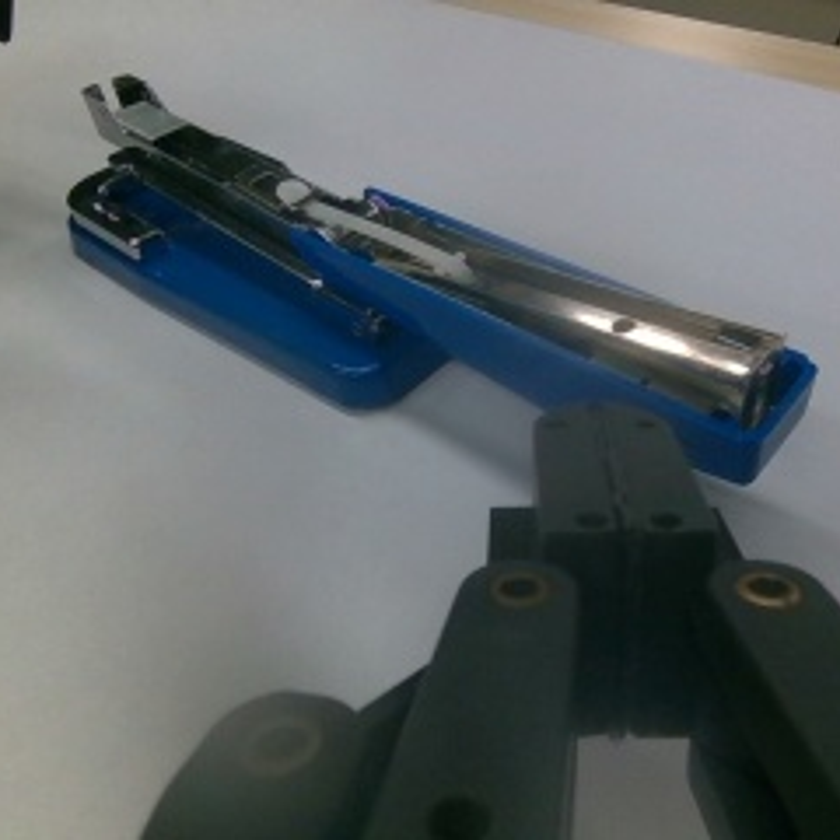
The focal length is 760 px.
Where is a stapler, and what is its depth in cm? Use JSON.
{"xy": [355, 288], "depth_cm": 16.7}
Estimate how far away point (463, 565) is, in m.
0.144
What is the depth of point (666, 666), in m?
0.074
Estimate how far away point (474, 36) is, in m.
0.336
